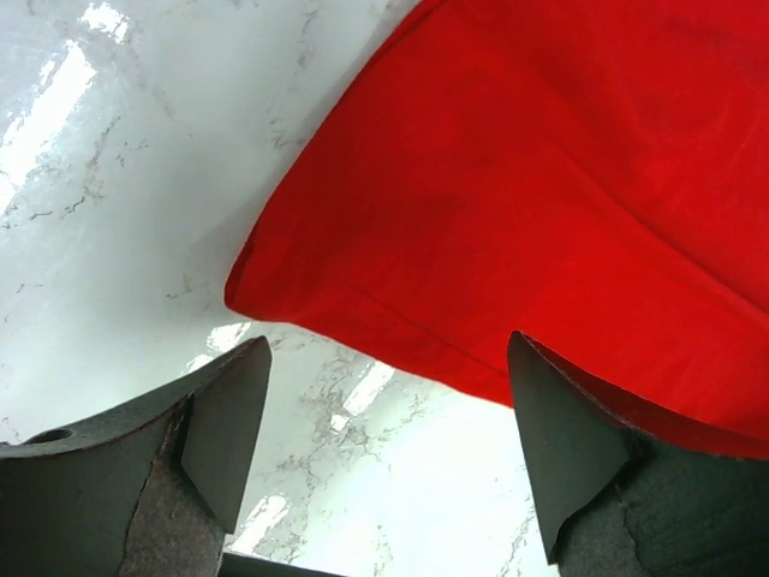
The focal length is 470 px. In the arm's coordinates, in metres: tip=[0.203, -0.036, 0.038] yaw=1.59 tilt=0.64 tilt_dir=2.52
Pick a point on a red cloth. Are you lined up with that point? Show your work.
Red cloth: at (543, 168)
Going straight down, the gripper lands at: (354, 314)
Error right in the picture ≈ 0.079 m
Error up in the picture ≈ 0.048 m
Picture right, in the arm's axes = (cos(yaw), sin(yaw)) = (cos(1.59), sin(1.59)) = (-0.019, 1.000)
Picture up, in the arm's axes = (-sin(yaw), cos(yaw)) = (-1.000, -0.019)
Move = error right × picture right + error up × picture up = 0.079 × (-0.019, 1.000) + 0.048 × (-1.000, -0.019) = (-0.050, 0.078) m
Goal = tip + move = (0.203, -0.036) + (-0.050, 0.078) = (0.153, 0.042) m
Distance to move = √((-0.050)² + 0.078²) = 0.093 m
Lined up (within 0.02 m)? 0.093 ≥ 0.02, so no
